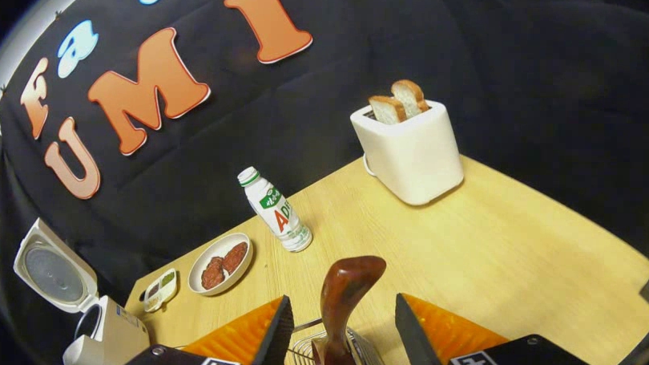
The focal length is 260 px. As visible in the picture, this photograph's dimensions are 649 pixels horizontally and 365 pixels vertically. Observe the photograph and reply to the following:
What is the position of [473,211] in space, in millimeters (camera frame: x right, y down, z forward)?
(229, 50, 347)

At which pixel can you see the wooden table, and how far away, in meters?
[503, 253], 0.256 meters

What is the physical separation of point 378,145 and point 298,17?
20.45 inches

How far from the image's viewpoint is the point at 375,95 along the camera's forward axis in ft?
2.336

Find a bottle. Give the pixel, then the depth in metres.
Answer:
[272,209], 0.436 metres

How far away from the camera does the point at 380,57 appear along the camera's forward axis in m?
0.657

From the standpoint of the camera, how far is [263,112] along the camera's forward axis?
680 millimetres

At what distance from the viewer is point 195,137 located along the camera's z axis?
66.8 centimetres

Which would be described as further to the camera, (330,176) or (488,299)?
(330,176)

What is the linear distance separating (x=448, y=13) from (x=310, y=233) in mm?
838

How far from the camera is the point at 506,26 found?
1.369ft

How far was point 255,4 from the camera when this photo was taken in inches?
20.99

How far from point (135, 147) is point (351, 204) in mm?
679

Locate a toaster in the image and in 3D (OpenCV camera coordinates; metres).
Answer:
[409,148], at (0.121, -0.056, 0.348)

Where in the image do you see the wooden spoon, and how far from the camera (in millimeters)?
(340, 317), 123 millimeters

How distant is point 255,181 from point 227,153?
343 millimetres

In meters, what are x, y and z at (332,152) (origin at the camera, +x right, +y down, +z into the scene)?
(0.023, -0.104, 0.771)

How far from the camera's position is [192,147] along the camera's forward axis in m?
0.679

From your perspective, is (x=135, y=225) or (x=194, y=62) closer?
(x=194, y=62)

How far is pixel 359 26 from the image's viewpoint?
0.605 m

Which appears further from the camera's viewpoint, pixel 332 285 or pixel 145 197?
pixel 145 197
